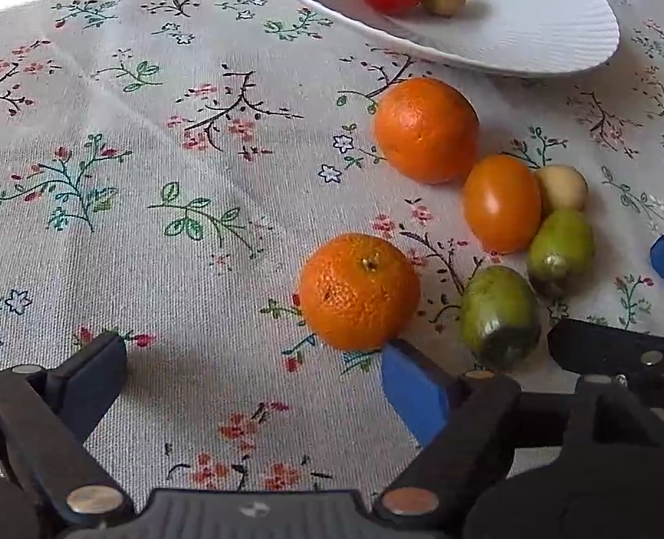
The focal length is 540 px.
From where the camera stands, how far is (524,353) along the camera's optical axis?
16.2 centimetres

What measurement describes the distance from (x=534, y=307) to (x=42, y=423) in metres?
0.141

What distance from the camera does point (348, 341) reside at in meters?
0.156

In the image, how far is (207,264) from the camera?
177 millimetres

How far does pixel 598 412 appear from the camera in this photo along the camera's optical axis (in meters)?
0.090

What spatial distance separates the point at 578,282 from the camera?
7.65 inches

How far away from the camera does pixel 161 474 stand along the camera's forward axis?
0.445ft

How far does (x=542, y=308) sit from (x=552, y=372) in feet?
0.088

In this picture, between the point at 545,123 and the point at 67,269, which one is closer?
the point at 67,269

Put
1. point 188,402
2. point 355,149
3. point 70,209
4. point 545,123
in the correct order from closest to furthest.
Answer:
point 188,402, point 70,209, point 355,149, point 545,123

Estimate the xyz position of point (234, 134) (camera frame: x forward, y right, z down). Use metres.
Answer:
(0.209, -0.039, -0.055)

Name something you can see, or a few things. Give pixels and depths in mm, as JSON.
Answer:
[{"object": "tablecloth", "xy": [55, 90], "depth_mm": 209}]

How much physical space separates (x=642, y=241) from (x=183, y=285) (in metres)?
0.196

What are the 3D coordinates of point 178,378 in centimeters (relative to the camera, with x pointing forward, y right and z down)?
(15.3, -4.5, 3.3)

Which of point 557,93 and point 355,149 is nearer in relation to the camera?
point 355,149

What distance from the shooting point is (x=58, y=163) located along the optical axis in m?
0.188

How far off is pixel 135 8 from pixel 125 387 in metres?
0.209

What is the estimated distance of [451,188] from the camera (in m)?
0.215
